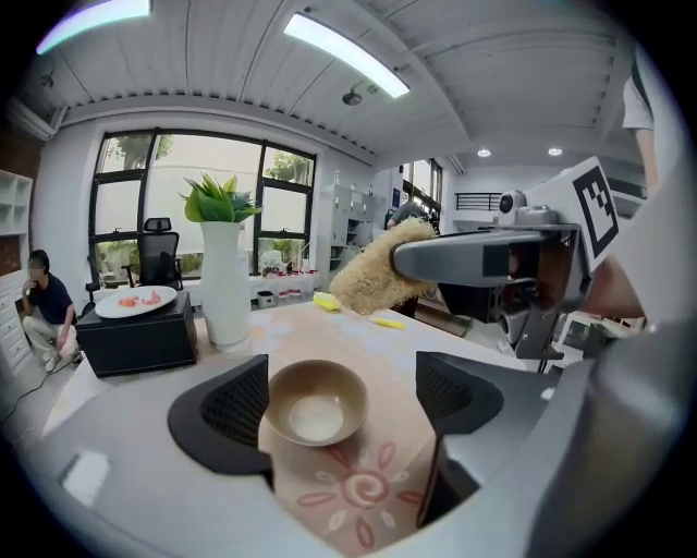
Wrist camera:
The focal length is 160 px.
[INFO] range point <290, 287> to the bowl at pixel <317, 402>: 2.33 m
